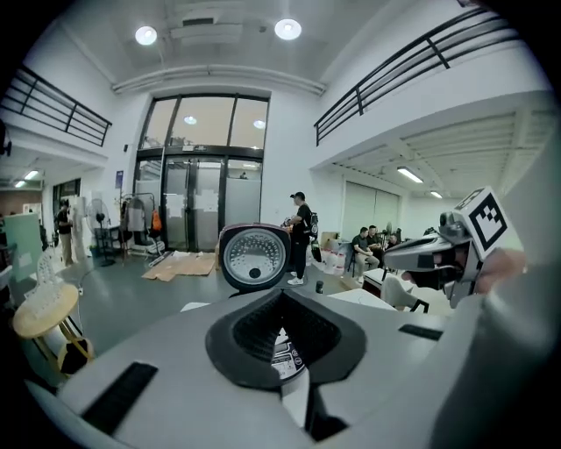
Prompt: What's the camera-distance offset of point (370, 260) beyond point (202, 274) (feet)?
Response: Approximately 1.9 ft

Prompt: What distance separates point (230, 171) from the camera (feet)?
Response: Approximately 9.9 ft

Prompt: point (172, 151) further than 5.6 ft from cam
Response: Yes

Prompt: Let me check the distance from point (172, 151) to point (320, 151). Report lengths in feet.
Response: Approximately 11.6 ft

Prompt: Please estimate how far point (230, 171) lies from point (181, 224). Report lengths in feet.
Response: Approximately 5.8 ft

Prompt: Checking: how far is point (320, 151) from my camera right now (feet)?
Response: Approximately 8.9 ft

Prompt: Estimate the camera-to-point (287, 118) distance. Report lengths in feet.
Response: Approximately 9.6 ft

